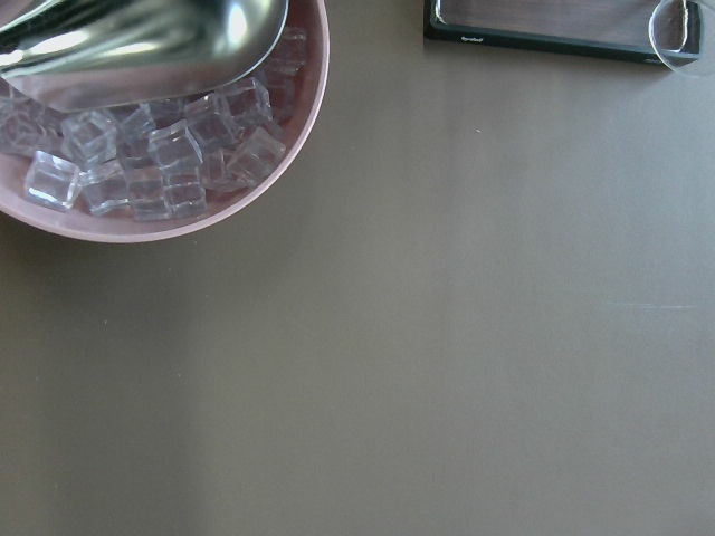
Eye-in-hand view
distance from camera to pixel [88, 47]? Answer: 26.2 centimetres from the camera.
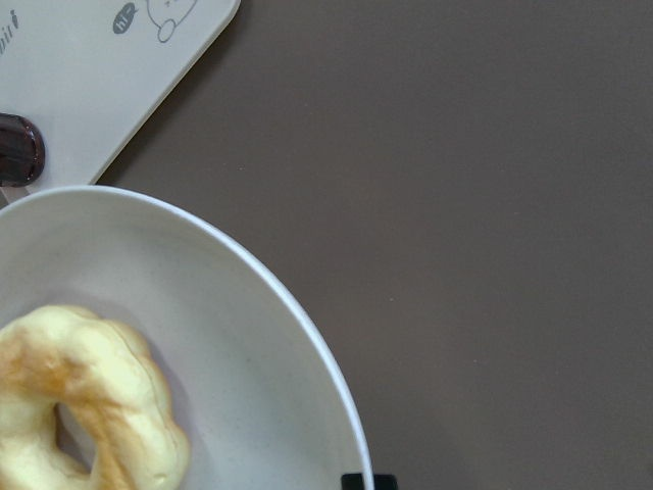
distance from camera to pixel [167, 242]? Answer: 17.7 centimetres from the camera.
